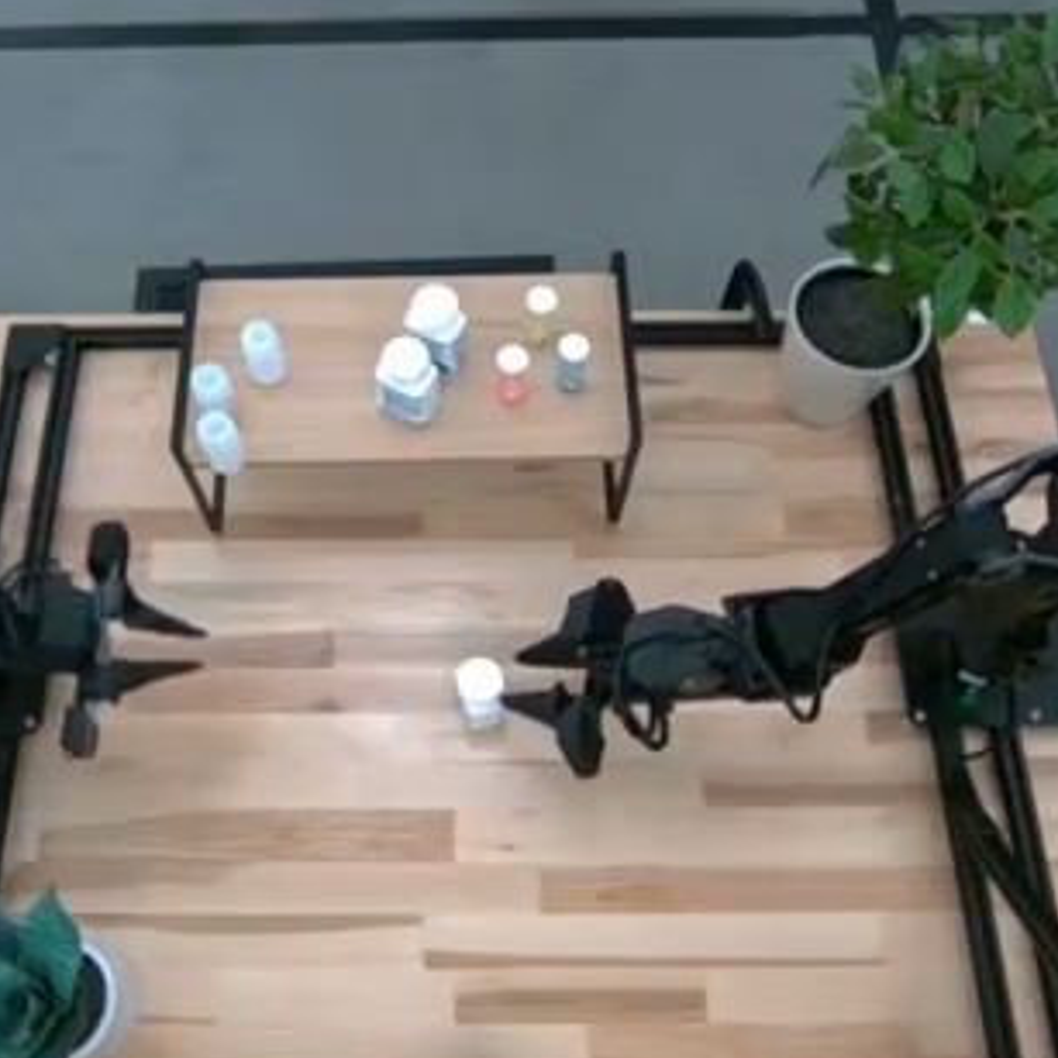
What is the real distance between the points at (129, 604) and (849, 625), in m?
0.548
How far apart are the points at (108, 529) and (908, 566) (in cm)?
60.1
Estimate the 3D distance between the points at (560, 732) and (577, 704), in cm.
2.8
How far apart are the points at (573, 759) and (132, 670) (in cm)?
35.5
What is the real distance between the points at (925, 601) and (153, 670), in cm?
57.8
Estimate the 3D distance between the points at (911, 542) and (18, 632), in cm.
65.6
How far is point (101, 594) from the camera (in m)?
0.877
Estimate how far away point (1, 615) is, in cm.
84.7
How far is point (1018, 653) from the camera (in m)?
0.884
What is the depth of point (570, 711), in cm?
86.9
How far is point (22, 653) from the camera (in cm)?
83.8
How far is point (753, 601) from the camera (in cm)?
86.2
